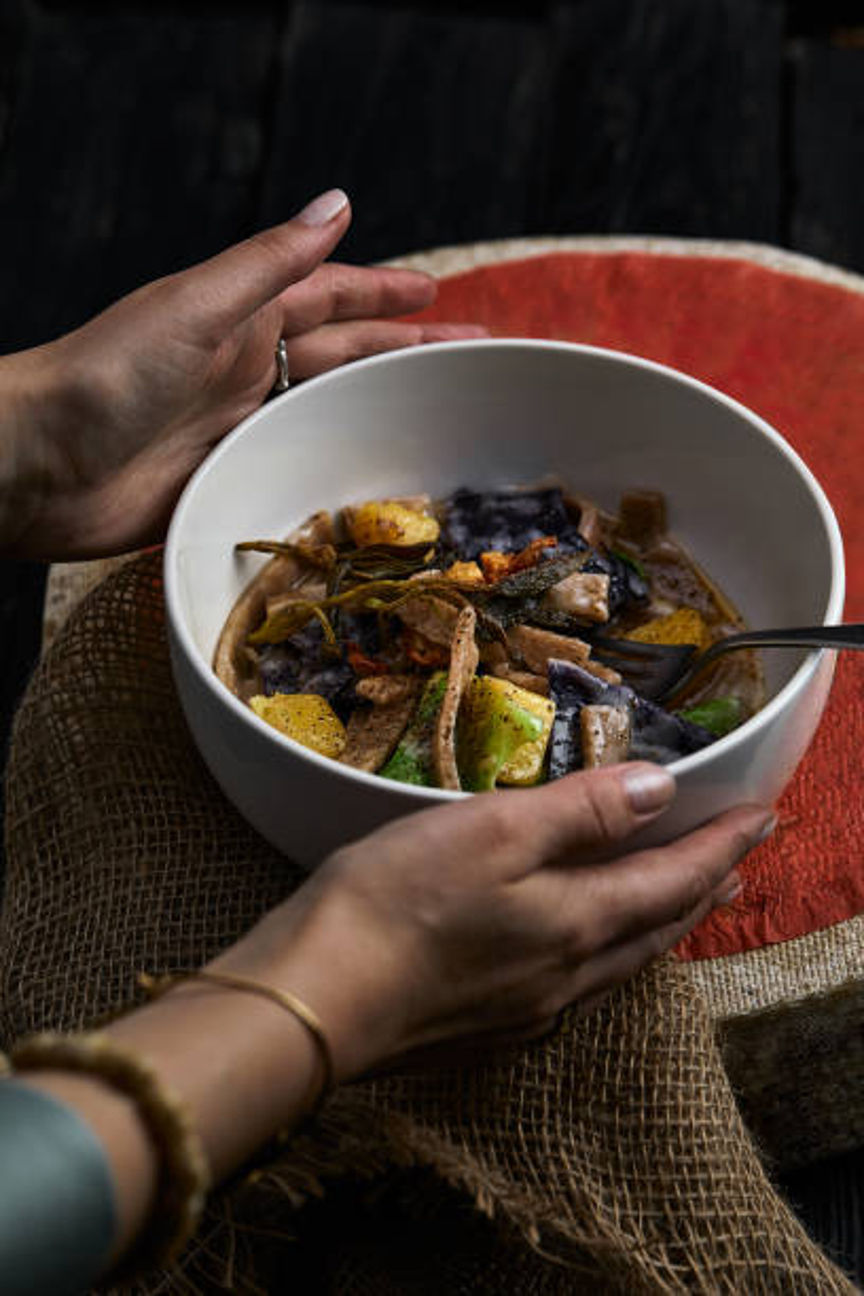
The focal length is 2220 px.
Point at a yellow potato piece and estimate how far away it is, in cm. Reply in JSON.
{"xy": [526, 752], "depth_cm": 63.5}
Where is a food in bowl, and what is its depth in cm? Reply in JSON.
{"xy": [481, 638], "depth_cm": 67.3}
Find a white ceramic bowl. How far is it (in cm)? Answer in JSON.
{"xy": [502, 447], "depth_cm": 76.6}
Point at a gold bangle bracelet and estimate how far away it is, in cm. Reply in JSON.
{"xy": [159, 1131], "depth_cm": 53.2}
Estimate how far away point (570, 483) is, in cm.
76.9
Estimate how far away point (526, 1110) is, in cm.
64.7
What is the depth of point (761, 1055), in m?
0.694
